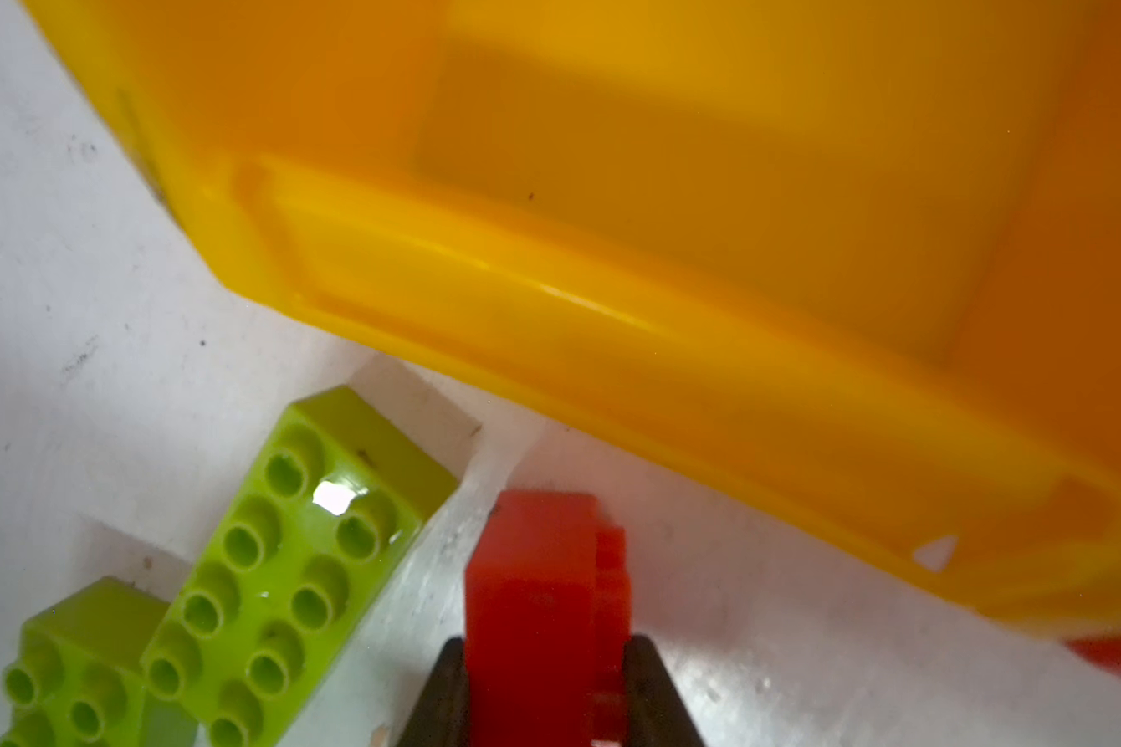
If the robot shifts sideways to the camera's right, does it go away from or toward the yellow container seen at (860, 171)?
Toward
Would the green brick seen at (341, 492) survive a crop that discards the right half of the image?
Yes
